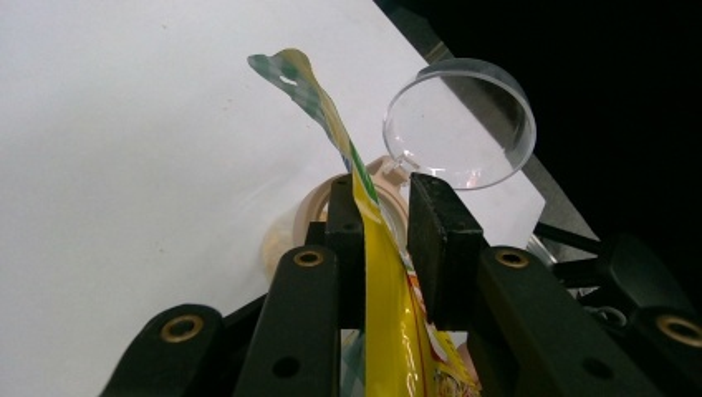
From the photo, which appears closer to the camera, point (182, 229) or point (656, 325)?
point (656, 325)

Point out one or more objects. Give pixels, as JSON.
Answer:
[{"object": "little beige tub", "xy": [290, 224]}, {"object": "clear round lid", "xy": [459, 124]}]

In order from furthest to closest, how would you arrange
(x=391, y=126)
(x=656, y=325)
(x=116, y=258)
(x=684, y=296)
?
(x=684, y=296), (x=116, y=258), (x=391, y=126), (x=656, y=325)

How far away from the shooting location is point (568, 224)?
149.7 centimetres

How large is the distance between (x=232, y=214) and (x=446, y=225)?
22.3 centimetres

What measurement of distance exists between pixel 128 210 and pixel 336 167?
16.6 centimetres

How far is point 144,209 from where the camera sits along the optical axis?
9.63 inches

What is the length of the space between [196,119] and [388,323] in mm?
254

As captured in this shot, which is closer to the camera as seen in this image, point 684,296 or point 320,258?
point 320,258

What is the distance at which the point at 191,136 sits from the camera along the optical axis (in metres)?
0.273

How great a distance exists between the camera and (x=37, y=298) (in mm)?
206

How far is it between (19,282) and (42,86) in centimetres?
12.7

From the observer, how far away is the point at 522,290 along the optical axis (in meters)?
0.064

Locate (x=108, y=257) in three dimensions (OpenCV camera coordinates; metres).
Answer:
(-0.155, 0.037, 0.227)

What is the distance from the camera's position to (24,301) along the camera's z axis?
0.203 m

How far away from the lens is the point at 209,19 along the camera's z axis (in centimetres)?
30.7

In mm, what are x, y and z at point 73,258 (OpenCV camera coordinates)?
(-170, 37, 219)

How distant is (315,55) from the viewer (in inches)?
13.78
